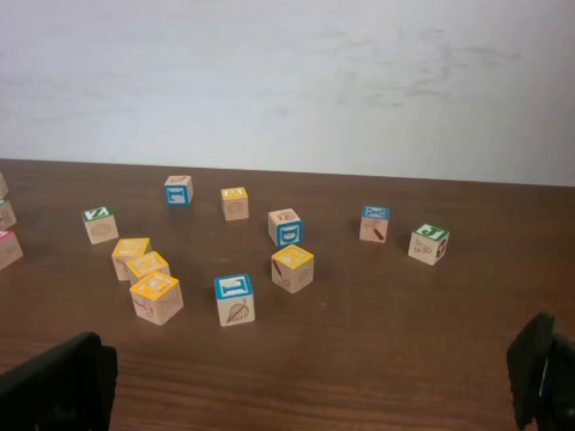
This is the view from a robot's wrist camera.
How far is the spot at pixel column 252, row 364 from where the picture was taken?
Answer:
11.8 in.
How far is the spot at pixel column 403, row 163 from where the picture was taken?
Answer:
23.7 in.
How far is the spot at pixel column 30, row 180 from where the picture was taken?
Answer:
24.0 in.
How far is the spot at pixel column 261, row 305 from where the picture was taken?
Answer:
14.1 in.
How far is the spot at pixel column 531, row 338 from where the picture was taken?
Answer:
3.4 in.
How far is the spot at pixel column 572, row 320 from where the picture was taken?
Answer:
13.2 in.
